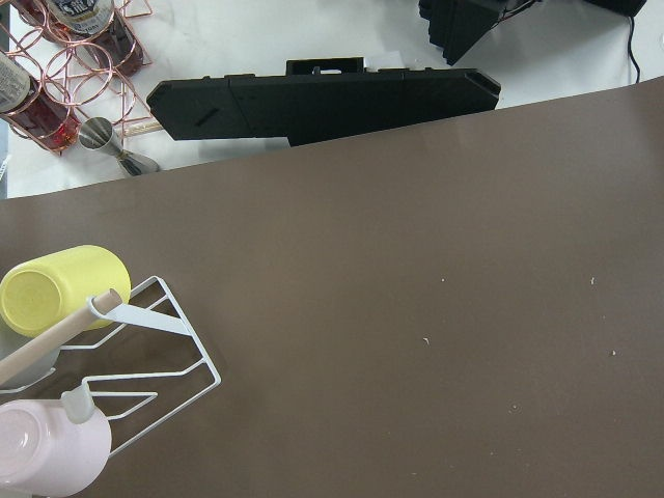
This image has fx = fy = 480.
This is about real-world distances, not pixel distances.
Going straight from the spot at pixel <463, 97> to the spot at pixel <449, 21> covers 145 mm.
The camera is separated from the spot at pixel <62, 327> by 329 mm.
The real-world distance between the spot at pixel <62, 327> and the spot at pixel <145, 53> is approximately 510 mm.
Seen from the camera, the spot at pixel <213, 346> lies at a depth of 494 mm.
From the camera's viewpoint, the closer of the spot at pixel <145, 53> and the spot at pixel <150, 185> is the spot at pixel <150, 185>.
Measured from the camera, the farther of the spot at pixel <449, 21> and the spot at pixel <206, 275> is the spot at pixel <449, 21>.
